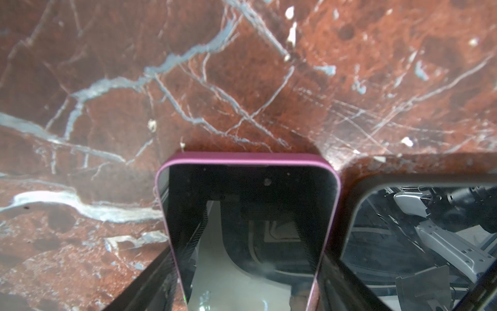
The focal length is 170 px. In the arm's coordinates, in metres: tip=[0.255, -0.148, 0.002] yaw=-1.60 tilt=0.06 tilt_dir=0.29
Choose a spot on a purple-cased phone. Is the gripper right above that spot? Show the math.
Purple-cased phone: at (247, 210)
Where the gripper would land: (246, 255)
Error right in the picture: about 0.001 m
Error up in the picture: about 0.033 m
Picture right, in the arm's axes = (cos(yaw), sin(yaw)) = (cos(-1.60), sin(-1.60)) = (-0.029, -1.000)
Picture up, in the arm's axes = (-sin(yaw), cos(yaw)) = (1.000, -0.029)
Move = error right * picture right + error up * picture up = 0.001 * (-0.029, -1.000) + 0.033 * (1.000, -0.029) = (0.033, -0.002) m
Target = tip + move = (0.255, -0.148) + (0.033, -0.002) = (0.288, -0.150) m
Distance to move = sqrt(0.033^2 + (-0.002)^2) = 0.033 m
Lined up (within 0.02 m)? 0.033 >= 0.02, so no
